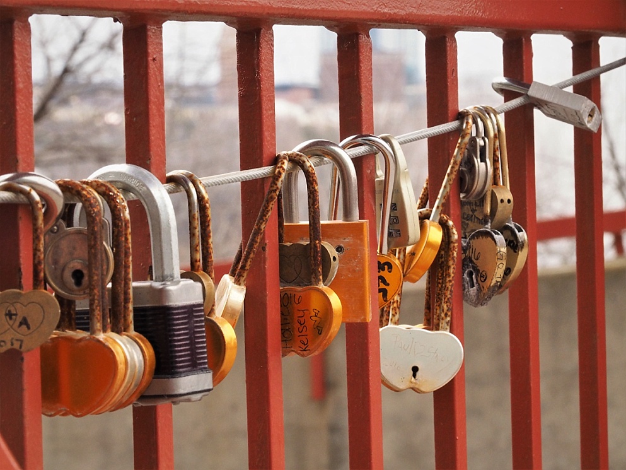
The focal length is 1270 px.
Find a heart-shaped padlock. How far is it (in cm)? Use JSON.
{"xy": [81, 352], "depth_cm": 45.5}
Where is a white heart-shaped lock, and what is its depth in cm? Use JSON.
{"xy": [418, 358], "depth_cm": 58.0}
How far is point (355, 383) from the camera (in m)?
0.56
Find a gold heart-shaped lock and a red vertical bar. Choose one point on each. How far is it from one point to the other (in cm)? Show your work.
Gold heart-shaped lock: pixel (313, 299), depth ≈ 52.4 cm
Red vertical bar: pixel (150, 159), depth ≈ 49.6 cm
Offset across the image ≈ 8.5 cm
Depth offset = 52.4 − 49.6 = 2.8 cm
Straight-line distance = √(offset across the image² + depth offset²) = √(8.5² + 2.8²) = 8.9 cm
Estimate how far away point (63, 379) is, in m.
0.46
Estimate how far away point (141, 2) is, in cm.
48.2
